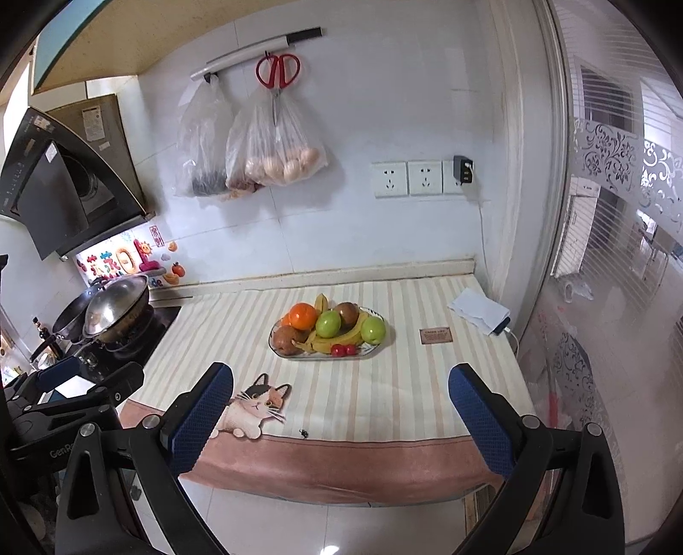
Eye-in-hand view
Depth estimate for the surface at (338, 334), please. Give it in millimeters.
It's 593 millimeters away.
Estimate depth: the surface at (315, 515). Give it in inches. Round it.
Close to 33 inches.
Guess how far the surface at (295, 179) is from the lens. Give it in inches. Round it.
About 22 inches from the camera.
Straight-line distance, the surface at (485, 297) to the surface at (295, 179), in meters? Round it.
Around 0.55 meters, point to point.
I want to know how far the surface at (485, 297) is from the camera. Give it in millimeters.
The camera is 614 millimeters from the surface at (485, 297).
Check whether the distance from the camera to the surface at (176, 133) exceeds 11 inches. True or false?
true
